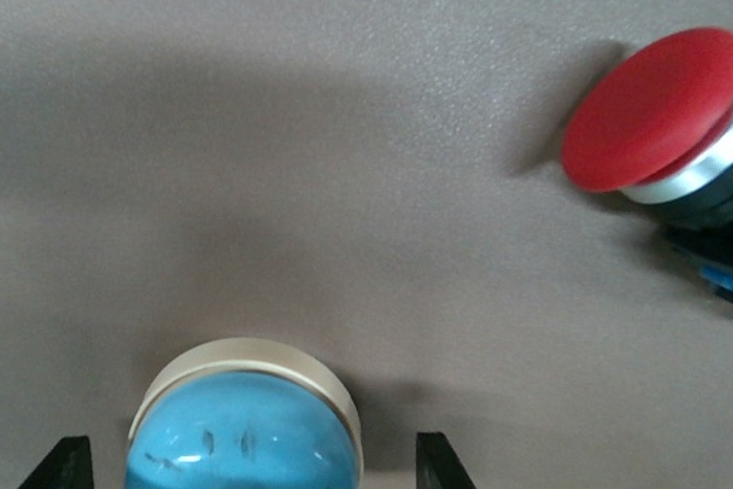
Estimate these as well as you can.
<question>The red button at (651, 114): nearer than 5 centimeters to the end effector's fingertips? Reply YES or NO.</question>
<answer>NO</answer>
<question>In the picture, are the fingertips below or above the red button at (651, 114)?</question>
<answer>below</answer>
